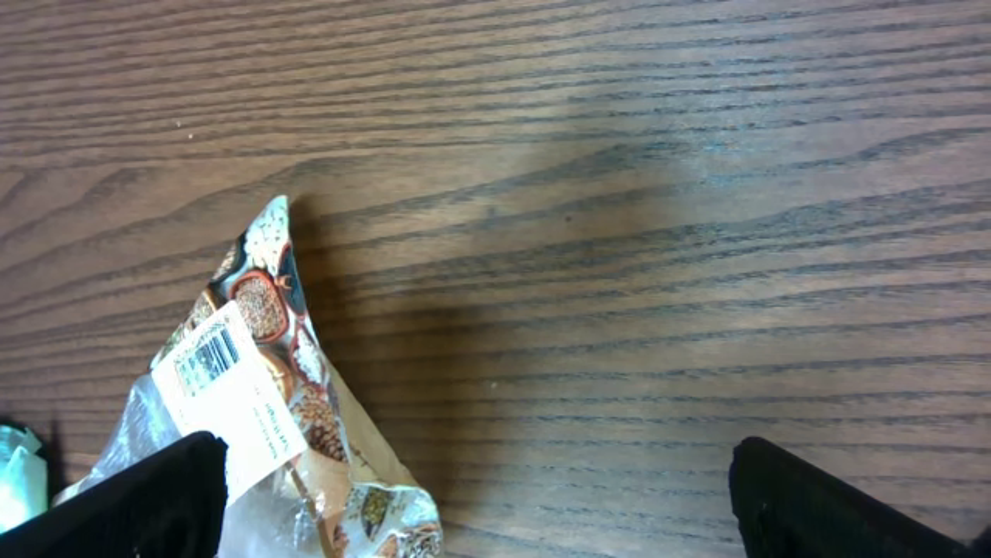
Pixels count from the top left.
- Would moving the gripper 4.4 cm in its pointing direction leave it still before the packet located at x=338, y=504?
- no
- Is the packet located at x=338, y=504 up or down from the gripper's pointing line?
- down
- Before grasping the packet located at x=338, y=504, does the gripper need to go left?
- yes
